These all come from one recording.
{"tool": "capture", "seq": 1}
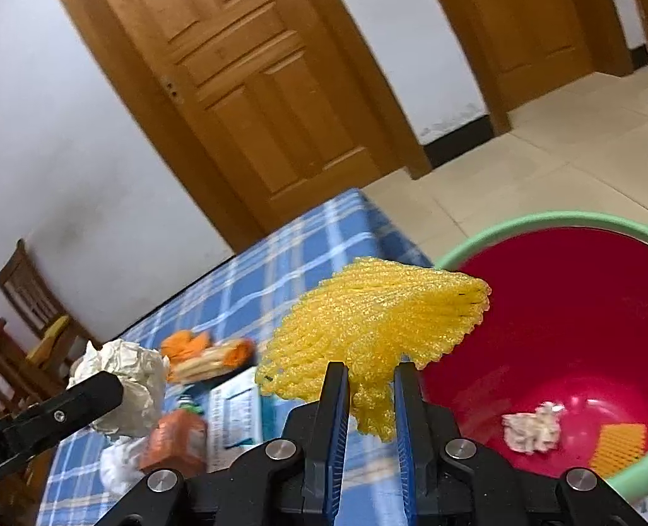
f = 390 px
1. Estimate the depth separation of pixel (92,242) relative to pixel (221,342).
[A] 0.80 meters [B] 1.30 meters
[B]
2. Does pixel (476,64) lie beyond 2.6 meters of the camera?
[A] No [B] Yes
[A]
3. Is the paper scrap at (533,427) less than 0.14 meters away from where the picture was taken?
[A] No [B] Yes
[A]
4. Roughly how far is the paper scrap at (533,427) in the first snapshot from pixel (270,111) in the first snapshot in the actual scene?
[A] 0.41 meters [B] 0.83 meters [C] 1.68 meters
[C]
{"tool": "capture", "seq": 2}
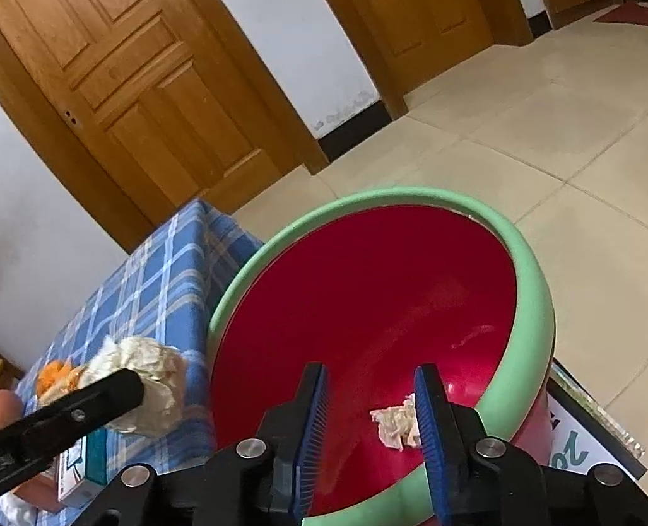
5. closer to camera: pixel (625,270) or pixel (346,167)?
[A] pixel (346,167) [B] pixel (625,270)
[B]
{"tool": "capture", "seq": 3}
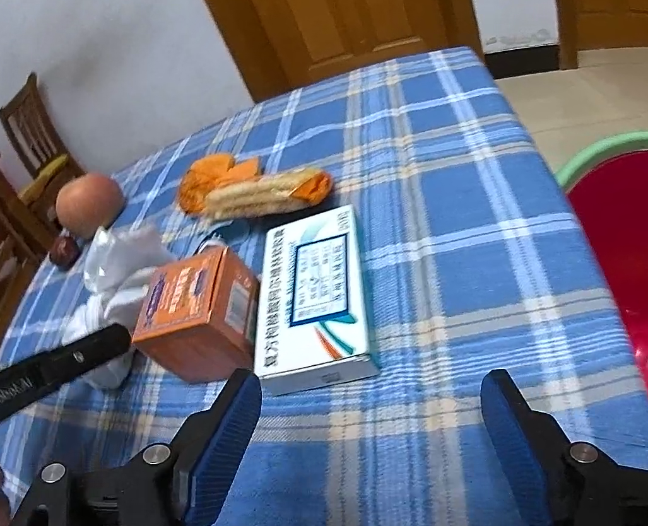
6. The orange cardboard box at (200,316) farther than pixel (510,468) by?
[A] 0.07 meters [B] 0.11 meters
[A]
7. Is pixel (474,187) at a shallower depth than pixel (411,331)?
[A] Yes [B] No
[B]
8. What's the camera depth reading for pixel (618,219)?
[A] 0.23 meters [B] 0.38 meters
[A]
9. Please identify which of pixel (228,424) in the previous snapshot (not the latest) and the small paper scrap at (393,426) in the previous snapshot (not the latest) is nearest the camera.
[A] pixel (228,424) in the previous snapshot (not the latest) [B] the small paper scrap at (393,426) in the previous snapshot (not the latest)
[A]
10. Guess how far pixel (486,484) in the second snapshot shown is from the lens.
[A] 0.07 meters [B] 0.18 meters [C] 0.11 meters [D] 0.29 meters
[A]
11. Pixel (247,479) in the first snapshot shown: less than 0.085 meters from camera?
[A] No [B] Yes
[B]
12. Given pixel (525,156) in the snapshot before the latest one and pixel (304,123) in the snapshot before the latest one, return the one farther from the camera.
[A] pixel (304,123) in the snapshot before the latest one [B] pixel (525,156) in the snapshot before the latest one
[A]
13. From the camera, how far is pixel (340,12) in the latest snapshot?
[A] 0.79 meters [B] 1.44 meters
[B]
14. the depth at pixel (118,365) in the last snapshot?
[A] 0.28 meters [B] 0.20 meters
[B]
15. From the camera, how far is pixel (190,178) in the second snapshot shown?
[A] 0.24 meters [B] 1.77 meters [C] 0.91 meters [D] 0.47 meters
[B]
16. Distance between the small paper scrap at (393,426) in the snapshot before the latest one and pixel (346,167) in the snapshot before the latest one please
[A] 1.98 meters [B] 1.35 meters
[B]
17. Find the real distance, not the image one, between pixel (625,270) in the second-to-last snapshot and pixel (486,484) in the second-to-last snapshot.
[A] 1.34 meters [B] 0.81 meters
[B]
